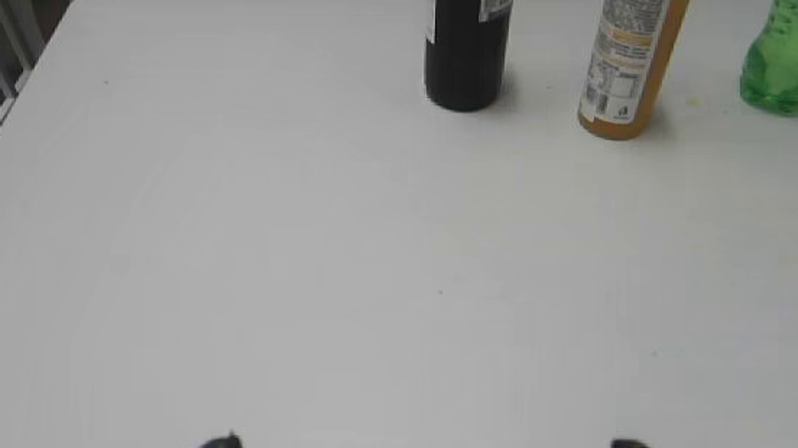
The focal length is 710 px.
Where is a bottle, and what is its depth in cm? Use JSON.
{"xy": [644, 9], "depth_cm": 44.9}
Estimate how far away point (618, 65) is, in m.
0.486
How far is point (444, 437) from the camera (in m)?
0.371
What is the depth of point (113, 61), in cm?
58.3
